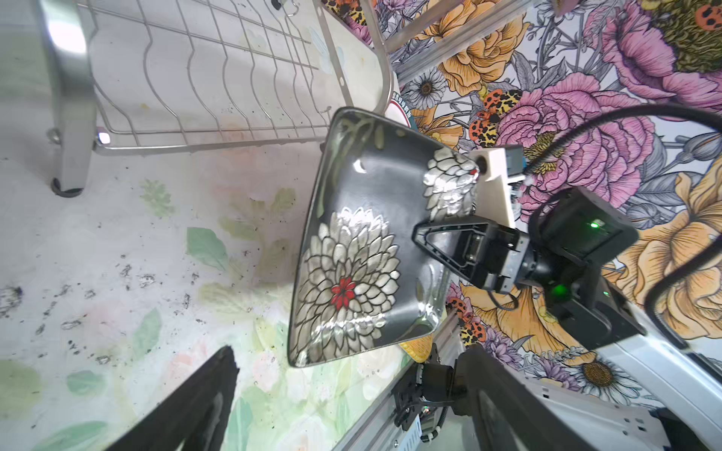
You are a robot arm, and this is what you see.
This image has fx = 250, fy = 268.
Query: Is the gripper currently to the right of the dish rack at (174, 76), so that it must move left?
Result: Yes.
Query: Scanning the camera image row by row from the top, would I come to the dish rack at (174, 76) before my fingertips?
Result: Yes.
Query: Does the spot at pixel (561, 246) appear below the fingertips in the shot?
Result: No.
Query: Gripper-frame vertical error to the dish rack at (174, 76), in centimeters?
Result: Up by 9.3 cm.
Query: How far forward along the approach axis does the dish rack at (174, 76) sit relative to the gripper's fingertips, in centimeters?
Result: 23.6 cm.
